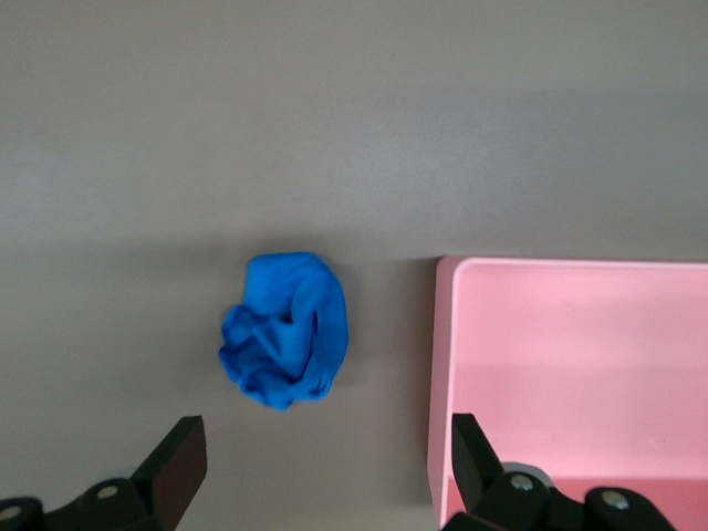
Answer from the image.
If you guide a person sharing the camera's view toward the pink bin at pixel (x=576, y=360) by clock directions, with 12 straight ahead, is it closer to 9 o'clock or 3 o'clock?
3 o'clock
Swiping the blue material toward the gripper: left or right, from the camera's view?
right
